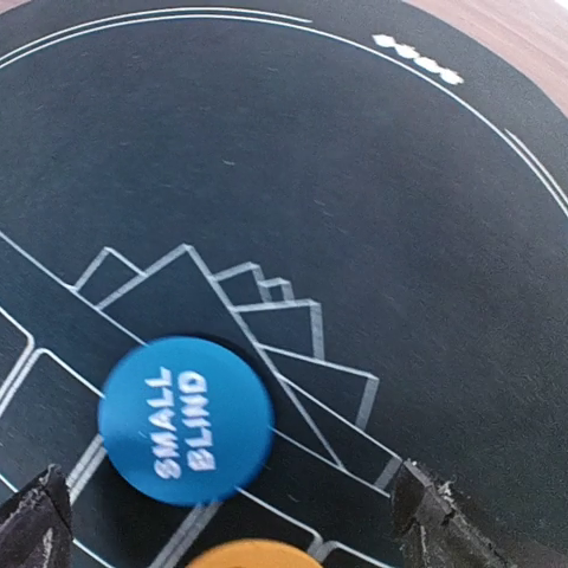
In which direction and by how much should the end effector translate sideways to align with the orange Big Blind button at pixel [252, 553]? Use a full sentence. The left/right displacement of the orange Big Blind button at pixel [252, 553] relative to the tool tip is 5 mm right.
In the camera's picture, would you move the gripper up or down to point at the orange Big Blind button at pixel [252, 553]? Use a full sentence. For the fingers to point right at the orange Big Blind button at pixel [252, 553], the wrist-cam view says move down.
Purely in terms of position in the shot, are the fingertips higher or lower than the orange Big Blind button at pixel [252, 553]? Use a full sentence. In the shot, the fingertips appear higher than the orange Big Blind button at pixel [252, 553].
